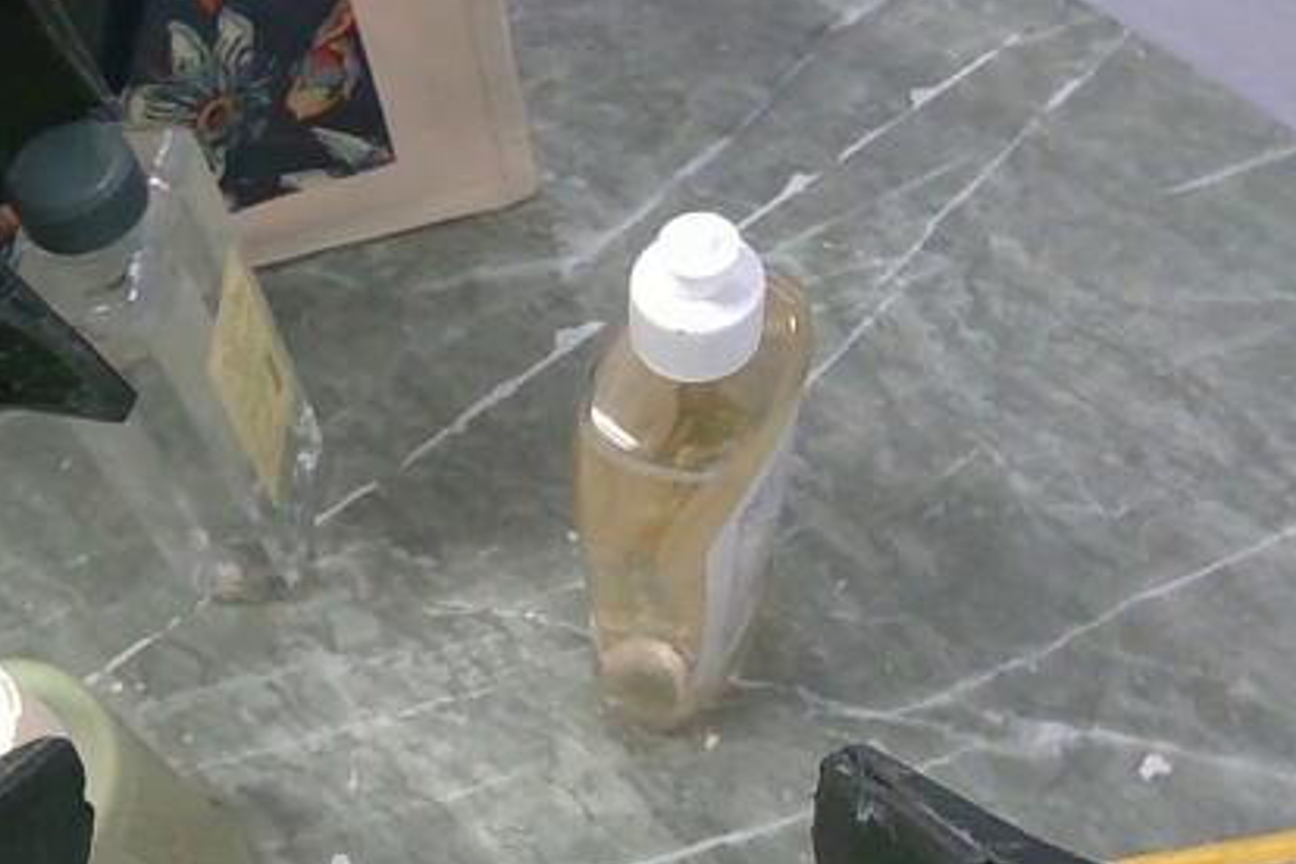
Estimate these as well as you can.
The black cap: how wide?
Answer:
~3.4 cm
